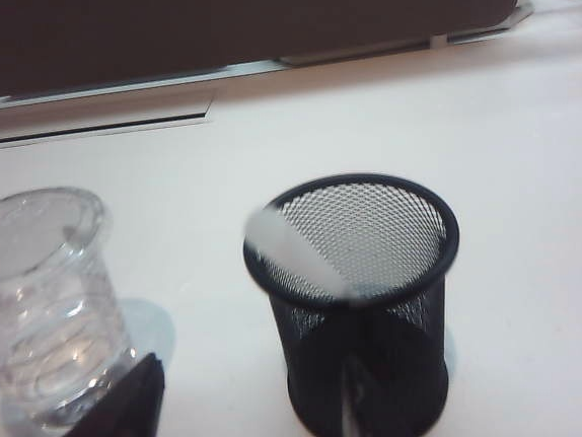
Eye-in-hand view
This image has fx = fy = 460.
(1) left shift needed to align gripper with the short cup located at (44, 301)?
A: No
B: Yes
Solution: B
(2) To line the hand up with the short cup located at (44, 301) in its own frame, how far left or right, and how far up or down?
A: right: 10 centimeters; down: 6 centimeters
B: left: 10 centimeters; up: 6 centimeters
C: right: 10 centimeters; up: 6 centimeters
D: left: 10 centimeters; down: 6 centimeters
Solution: D
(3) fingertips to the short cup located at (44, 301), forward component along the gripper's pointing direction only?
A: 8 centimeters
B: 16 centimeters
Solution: A
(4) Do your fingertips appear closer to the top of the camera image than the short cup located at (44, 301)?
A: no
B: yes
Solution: A
